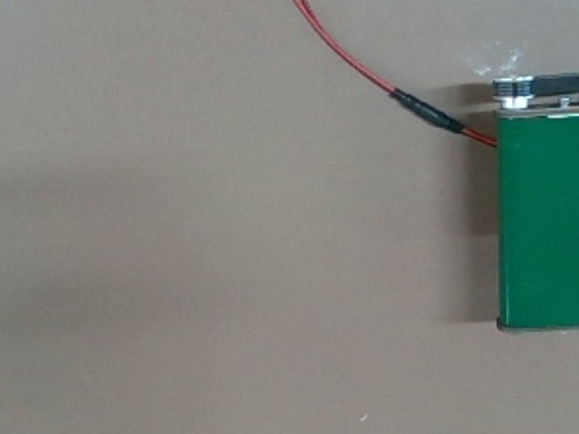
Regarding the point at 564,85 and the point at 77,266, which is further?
the point at 77,266

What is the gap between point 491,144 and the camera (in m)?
0.582

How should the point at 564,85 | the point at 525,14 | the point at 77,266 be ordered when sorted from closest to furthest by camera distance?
1. the point at 564,85
2. the point at 525,14
3. the point at 77,266

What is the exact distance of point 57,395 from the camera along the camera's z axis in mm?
635

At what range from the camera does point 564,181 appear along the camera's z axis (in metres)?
0.520

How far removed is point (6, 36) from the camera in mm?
561

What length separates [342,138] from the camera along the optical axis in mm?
582

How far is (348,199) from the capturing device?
594 millimetres

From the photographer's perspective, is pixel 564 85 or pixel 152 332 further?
pixel 152 332

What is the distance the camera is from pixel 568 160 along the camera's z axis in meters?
0.516

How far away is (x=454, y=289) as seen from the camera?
2.010 feet

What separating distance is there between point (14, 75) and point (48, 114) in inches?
1.53

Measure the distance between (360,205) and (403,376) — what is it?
14.8 centimetres

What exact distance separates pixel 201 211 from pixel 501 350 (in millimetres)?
266

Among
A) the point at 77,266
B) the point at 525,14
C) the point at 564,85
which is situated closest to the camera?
the point at 564,85

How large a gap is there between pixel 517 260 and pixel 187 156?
254mm

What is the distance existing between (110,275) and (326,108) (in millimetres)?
217

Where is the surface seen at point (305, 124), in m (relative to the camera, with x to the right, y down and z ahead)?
(0.012, -0.071, 0.579)

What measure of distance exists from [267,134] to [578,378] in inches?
12.62

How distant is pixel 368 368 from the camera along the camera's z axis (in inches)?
24.79

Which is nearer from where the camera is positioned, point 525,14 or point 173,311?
point 525,14

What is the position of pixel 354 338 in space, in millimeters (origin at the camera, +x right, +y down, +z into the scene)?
(52, 97, 623)

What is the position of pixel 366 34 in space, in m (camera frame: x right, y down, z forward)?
(0.057, -0.136, 0.562)
